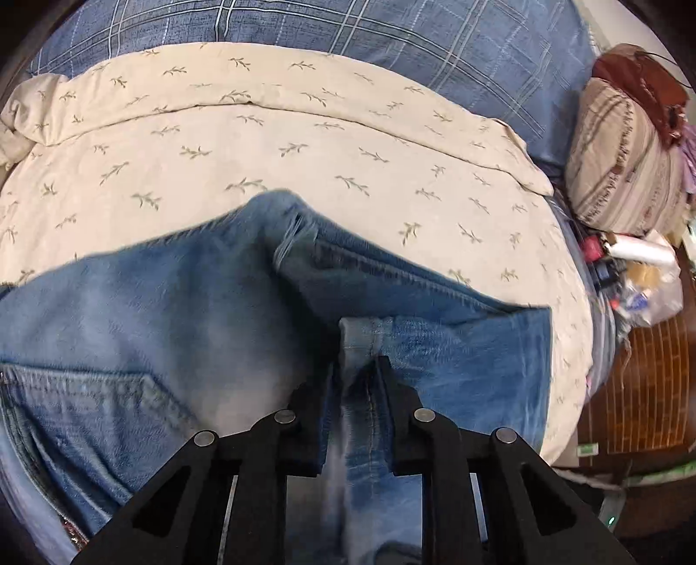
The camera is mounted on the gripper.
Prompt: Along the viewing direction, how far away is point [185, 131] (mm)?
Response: 146

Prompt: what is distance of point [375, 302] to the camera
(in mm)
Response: 140

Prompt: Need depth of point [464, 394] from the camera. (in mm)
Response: 143

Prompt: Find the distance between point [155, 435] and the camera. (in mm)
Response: 91

